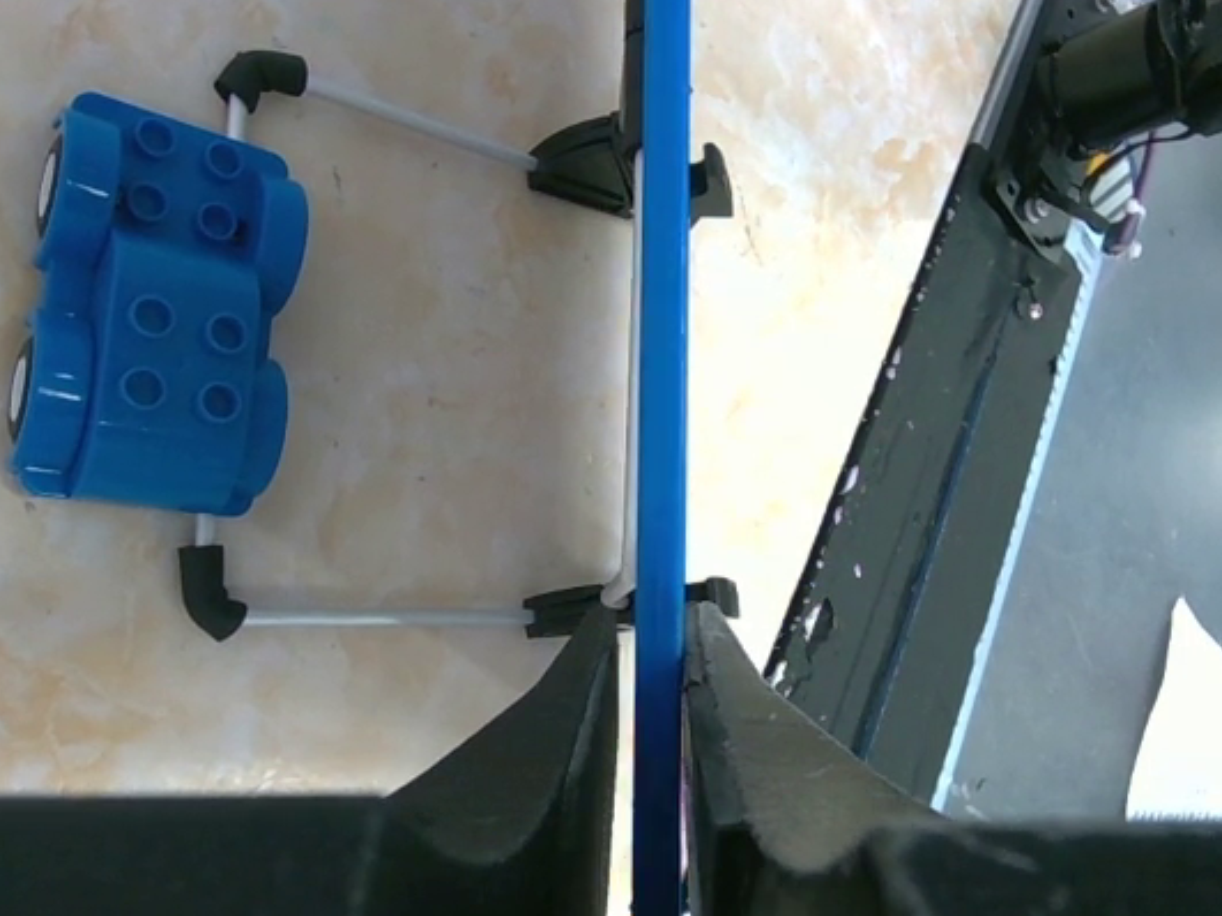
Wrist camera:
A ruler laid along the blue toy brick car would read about 9.2 cm.
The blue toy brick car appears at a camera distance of 21.9 cm.
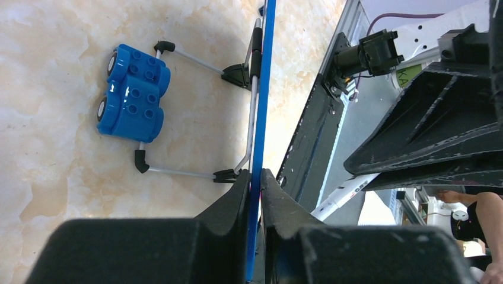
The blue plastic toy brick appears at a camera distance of 23.5 cm.
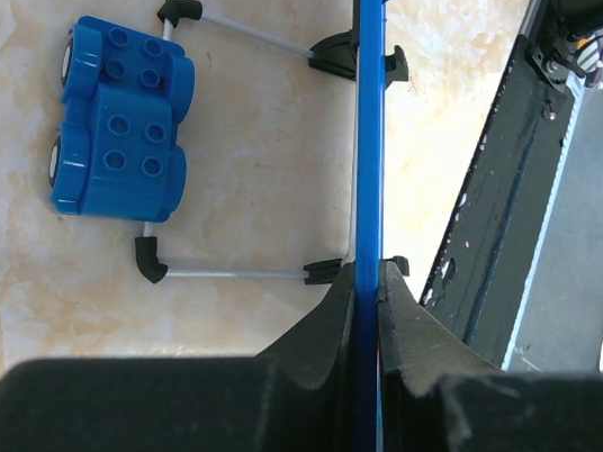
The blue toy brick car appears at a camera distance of 21.6 cm.
